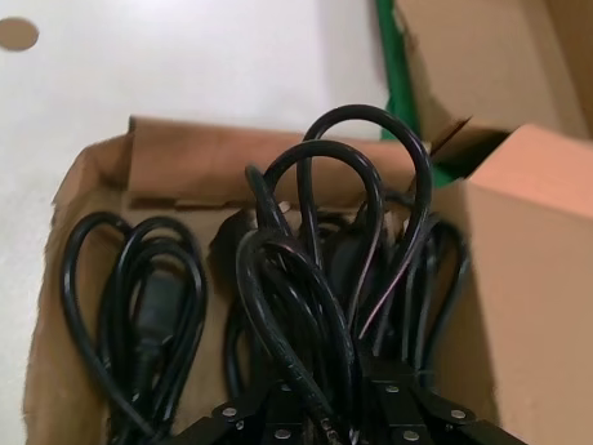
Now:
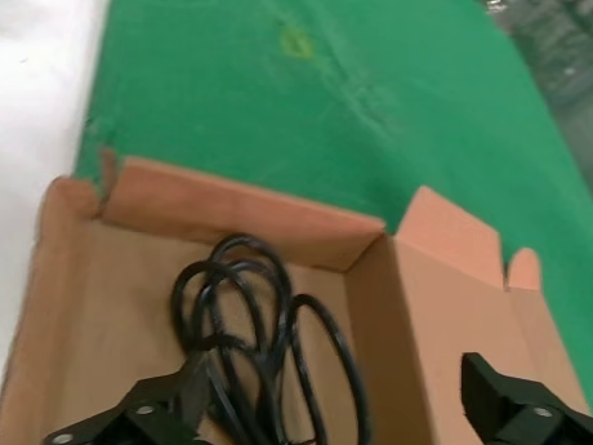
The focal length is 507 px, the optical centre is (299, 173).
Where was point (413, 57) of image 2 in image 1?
out of view
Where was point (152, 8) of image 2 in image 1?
out of view
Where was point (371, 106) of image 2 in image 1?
out of view
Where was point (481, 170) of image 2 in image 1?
out of view
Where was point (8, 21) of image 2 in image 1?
out of view
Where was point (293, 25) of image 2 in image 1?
out of view
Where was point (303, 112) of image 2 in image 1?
out of view
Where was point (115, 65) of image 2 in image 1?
out of view
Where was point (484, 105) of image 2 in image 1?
out of view
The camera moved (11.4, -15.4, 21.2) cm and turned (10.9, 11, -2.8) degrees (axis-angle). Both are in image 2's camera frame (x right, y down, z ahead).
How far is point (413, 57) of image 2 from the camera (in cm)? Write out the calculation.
Same point in image 1: out of view, so can't triangulate
Depth by eye ≈ 60.5 cm
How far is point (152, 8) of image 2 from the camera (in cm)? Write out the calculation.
Same point in image 1: out of view, so can't triangulate
Depth by eye ≈ 42.9 cm
